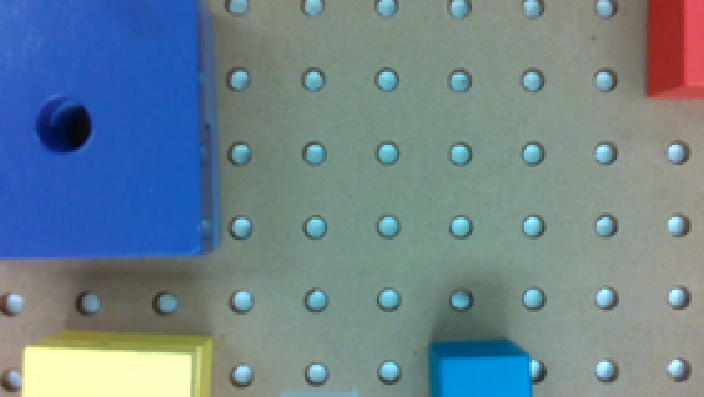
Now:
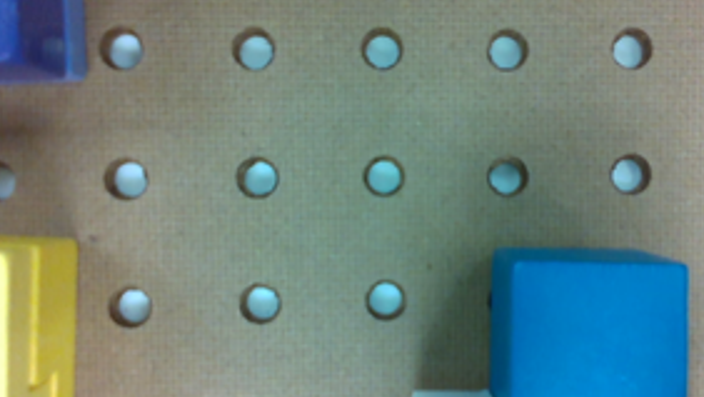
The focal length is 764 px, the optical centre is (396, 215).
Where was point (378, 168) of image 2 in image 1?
[385, 294]
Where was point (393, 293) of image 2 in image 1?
[394, 368]
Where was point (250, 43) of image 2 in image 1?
[312, 222]
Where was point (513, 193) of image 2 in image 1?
[464, 309]
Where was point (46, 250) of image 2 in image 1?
[203, 347]
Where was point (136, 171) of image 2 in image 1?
[246, 295]
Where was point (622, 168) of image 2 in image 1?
[530, 294]
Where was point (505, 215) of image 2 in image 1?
[460, 323]
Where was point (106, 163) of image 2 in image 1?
[229, 292]
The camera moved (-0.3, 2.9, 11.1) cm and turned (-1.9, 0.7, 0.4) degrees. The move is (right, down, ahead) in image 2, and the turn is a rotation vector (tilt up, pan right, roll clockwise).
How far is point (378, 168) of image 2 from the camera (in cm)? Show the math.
In image 1: (385, 294)
Lens distortion: small
Without the rotation = (385, 294) rotated by (1.9, -0.7, -0.4) degrees = (376, 269)
Shift in y = 269 - 168 = 101 px
Pixels from centre = 269 - 215 = 54 px
Depth = (focal length * move down - pixels from centre * move ahead) / shift = (764 * 2.9 - 54 * 11.1) / 101 = (2215.6 - 599.4) / 101 = 1616.2 / 101 = 16.0 cm
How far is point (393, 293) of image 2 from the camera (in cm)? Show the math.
In image 1: (394, 368)
Lens distortion: small
Without the rotation = (394, 368) rotated by (1.9, -0.7, -0.4) degrees = (386, 342)
Shift in y = 342 - 293 = 49 px
Pixels from centre = 342 - 215 = 127 px
Depth = (focal length * move down - pixels from centre * move ahead) / shift = (764 * 2.9 - 127 * 11.1) / 49 = (2215.6 - 1409.7) / 49 = 805.9 / 49 = 16.4 cm
